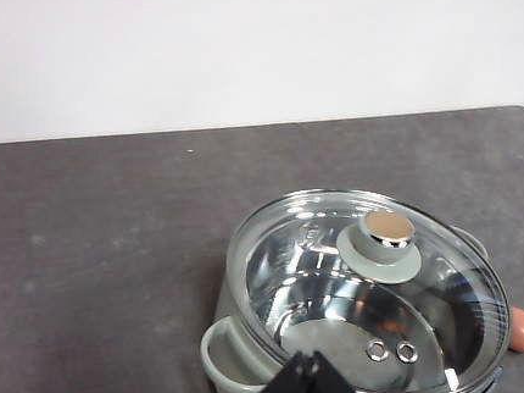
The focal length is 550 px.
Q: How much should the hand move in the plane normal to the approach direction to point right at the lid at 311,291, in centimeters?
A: right by 0.4 and down by 15.2
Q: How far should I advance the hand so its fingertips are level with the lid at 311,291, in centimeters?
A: 39.0
